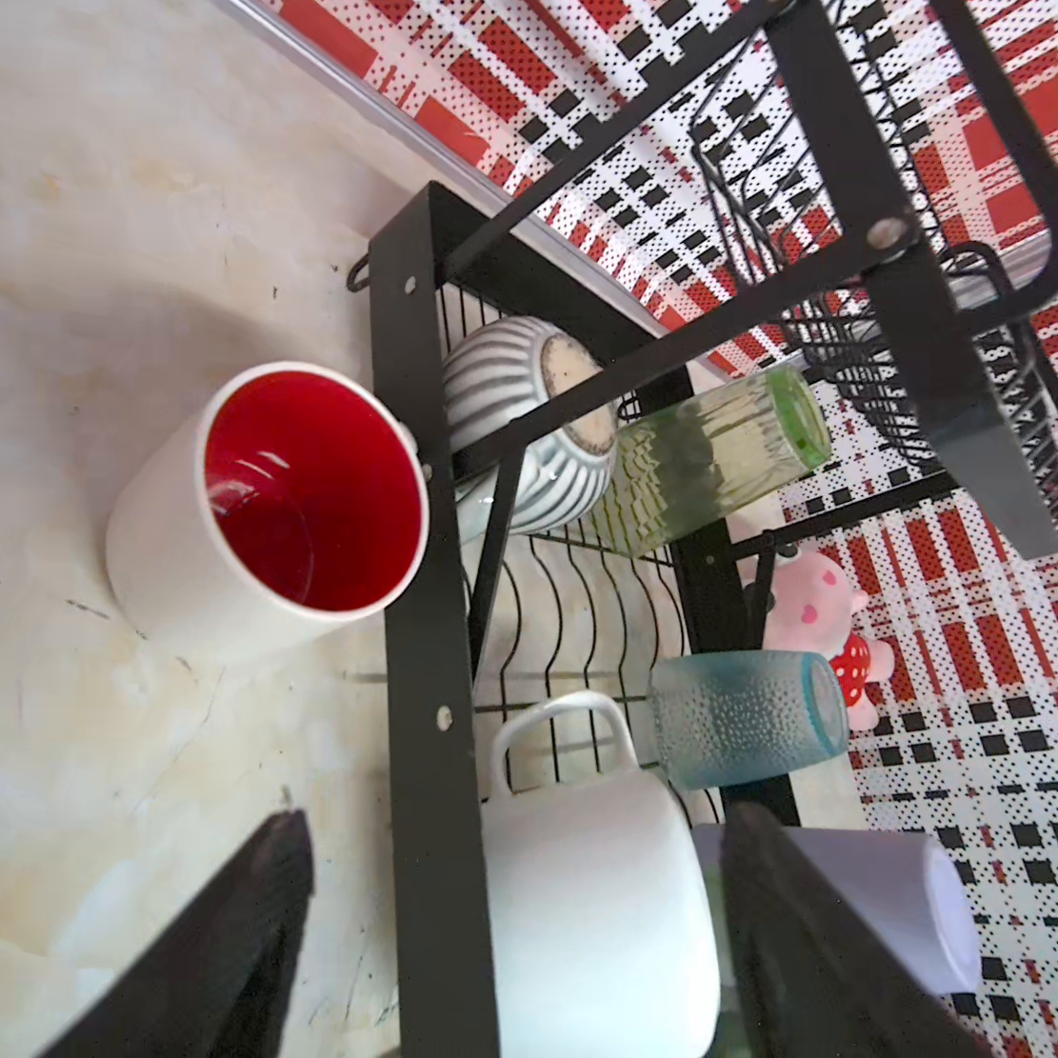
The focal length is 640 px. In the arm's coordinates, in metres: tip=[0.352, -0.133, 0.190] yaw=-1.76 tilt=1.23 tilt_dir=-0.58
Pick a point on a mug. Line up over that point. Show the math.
Mug: at (315, 492)
Spot straight below the gripper: (96, 894)
Offset right in the picture ≈ 0.030 m
Offset up in the picture ≈ 0.135 m
Picture right, in the arm's axes = (cos(yaw), sin(yaw)) = (cos(-1.76), sin(-1.76)) = (-0.188, -0.982)
Picture up, in the arm's axes = (-sin(yaw), cos(yaw)) = (0.982, -0.188)
Move = offset right * picture right + offset up * picture up = 0.030 * (-0.188, -0.982) + 0.135 * (0.982, -0.188) = (0.127, -0.055) m
New position = tip + move = (0.352, -0.133) + (0.127, -0.055) = (0.479, -0.188) m
Distance to move = sqrt(0.127^2 + (-0.055)^2) = 0.138 m
Lined up before moving (within 0.02 m)? 0.138 >= 0.02, so no
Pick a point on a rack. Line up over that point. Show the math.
Rack: at (842, 266)
Spot straight below the gripper: (96, 894)
Offset right in the picture ≈ 0.071 m
Offset up in the picture ≈ 0.134 m
Picture right, in the arm's axes = (cos(yaw), sin(yaw)) = (cos(-1.76), sin(-1.76)) = (-0.188, -0.982)
Picture up, in the arm's axes = (-sin(yaw), cos(yaw)) = (0.982, -0.188)
Move = offset right * picture right + offset up * picture up = 0.071 * (-0.188, -0.982) + 0.134 * (0.982, -0.188) = (0.118, -0.095) m
New position = tip + move = (0.352, -0.133) + (0.118, -0.095) = (0.470, -0.228) m
Distance to move = sqrt(0.118^2 + (-0.095)^2) = 0.151 m
Lined up before moving (within 0.02 m)? 0.151 >= 0.02, so no
